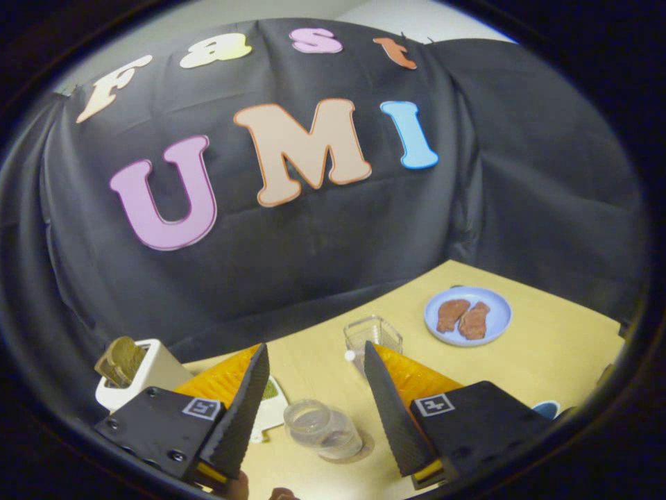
farther of the point at (415,239) and the point at (302,364) = point at (415,239)
the point at (144,204) depth (cm) = 39.9
distance from camera to the point at (210,203) (cm) = 46.8
